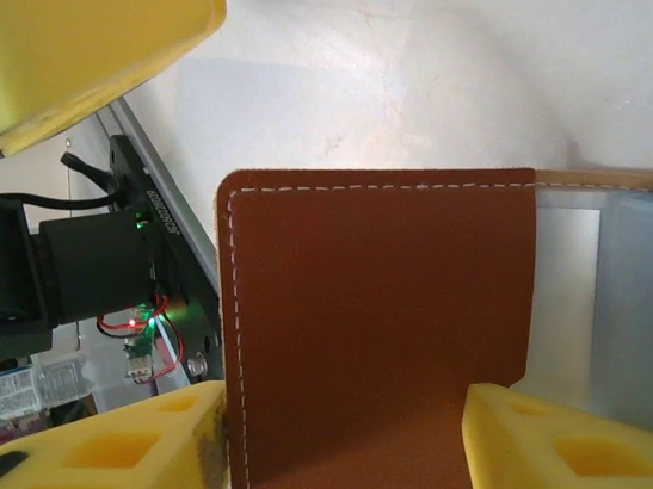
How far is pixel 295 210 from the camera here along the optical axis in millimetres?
76

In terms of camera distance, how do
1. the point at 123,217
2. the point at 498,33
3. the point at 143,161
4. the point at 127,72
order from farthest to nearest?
1. the point at 143,161
2. the point at 123,217
3. the point at 498,33
4. the point at 127,72

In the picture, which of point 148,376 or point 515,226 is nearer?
point 515,226

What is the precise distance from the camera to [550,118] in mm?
89

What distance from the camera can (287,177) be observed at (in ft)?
0.25

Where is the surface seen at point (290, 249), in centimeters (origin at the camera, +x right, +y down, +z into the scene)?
(-0.6, 0.1, 7.7)

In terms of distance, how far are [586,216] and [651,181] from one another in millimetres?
12

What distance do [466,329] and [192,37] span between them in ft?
0.23

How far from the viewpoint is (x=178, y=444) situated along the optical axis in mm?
67

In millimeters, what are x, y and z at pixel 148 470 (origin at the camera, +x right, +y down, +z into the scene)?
(-23, 29, 62)

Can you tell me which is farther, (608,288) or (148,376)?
(148,376)

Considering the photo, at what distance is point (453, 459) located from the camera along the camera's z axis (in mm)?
89

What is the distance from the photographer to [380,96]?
0.412 ft

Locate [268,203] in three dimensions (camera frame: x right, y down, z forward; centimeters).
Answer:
(-0.9, -0.7, 7.5)

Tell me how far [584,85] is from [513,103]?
0.01 meters

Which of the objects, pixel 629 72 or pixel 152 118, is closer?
pixel 629 72

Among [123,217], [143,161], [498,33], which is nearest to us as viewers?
[498,33]

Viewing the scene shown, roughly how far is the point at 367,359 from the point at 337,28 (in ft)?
0.32

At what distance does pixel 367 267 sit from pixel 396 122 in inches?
2.24

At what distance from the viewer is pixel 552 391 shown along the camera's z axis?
0.10 meters

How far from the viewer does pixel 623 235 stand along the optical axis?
80mm

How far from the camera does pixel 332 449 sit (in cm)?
8.4

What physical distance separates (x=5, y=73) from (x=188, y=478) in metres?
0.06
